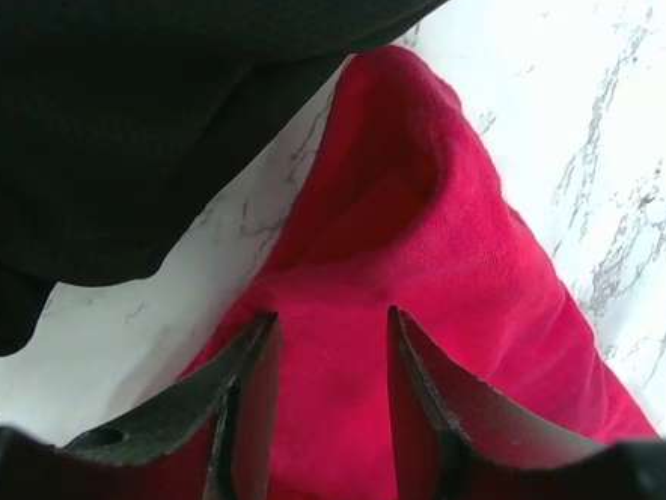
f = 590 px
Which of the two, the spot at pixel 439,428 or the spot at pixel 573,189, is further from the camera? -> the spot at pixel 573,189
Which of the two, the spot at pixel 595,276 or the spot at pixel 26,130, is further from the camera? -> the spot at pixel 595,276
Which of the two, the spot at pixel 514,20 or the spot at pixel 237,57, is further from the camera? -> the spot at pixel 514,20
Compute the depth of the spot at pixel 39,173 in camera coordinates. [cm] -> 7.3 cm
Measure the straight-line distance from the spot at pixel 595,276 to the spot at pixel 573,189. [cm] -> 5.2 cm
